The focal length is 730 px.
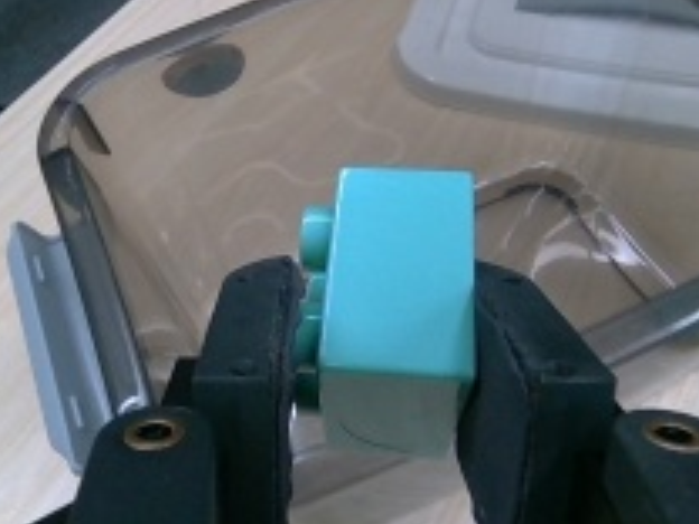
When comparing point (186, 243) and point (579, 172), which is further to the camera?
point (579, 172)

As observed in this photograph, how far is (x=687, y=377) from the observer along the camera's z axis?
0.303m

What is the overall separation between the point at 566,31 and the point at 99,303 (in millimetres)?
236

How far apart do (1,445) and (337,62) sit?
0.705ft

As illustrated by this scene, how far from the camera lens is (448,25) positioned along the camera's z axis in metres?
0.301

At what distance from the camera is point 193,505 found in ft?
0.197

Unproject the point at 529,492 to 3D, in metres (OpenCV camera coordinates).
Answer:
(0.019, 0.024, 0.076)

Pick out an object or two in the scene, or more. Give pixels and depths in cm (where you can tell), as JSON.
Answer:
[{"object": "clear brown bin", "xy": [542, 102]}, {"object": "light blue block", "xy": [398, 300], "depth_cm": 9.7}]

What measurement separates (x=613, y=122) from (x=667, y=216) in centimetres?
5.7

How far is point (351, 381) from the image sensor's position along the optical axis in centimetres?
9.3

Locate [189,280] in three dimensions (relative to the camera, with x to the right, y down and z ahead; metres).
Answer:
(-0.071, 0.008, 0.322)

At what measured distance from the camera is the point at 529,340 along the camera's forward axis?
3.25 inches

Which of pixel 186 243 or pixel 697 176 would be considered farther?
pixel 697 176

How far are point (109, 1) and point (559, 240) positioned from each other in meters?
1.426

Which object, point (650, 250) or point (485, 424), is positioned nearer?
point (485, 424)

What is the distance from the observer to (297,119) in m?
0.302

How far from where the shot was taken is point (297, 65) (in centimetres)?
27.7

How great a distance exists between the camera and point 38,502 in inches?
11.41
